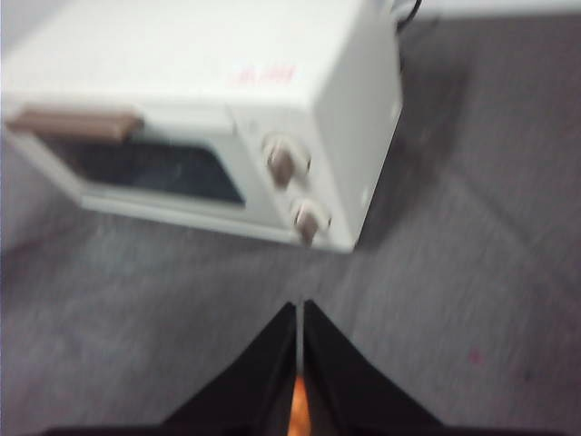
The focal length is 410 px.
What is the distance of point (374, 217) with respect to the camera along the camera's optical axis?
0.432 m

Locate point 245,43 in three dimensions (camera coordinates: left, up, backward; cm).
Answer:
(3.8, 12.8, -30.2)

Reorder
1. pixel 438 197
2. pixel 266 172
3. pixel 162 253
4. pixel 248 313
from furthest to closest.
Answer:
pixel 162 253
pixel 438 197
pixel 248 313
pixel 266 172

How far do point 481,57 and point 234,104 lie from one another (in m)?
0.418

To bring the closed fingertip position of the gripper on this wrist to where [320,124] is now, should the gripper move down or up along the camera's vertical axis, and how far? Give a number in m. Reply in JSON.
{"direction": "up", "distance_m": 0.088}

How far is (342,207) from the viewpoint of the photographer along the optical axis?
0.327 m

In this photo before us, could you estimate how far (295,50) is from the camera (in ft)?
0.919

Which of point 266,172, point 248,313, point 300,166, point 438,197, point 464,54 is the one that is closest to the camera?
point 300,166

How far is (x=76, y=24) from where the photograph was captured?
0.405 m

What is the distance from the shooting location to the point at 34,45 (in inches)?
15.65

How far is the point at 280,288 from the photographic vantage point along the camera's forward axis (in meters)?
0.408

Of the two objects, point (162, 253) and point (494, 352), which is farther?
point (162, 253)

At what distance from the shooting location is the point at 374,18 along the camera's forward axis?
1.089 ft

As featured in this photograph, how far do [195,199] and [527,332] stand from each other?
31.9 cm

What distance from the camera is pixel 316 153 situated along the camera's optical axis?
279mm

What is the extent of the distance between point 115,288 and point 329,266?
243 mm

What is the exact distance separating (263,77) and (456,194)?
25.1cm

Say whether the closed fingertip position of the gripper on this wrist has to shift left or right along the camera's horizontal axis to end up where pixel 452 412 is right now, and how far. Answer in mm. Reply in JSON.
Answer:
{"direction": "right", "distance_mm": 114}

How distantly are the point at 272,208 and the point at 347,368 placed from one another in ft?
0.942

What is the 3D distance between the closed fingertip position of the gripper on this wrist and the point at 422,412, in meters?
0.057

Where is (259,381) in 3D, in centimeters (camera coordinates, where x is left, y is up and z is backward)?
(0.7, -3.2, -7.9)

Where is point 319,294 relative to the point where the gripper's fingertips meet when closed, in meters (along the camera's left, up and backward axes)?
(-0.020, -0.045, -0.270)

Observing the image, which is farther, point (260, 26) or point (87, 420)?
point (87, 420)

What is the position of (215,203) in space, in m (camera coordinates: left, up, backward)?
(0.081, 0.014, -0.402)

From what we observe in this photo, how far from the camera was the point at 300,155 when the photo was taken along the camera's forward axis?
0.284 metres

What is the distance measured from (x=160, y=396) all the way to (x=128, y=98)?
0.848ft

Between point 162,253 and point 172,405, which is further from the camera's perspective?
point 162,253
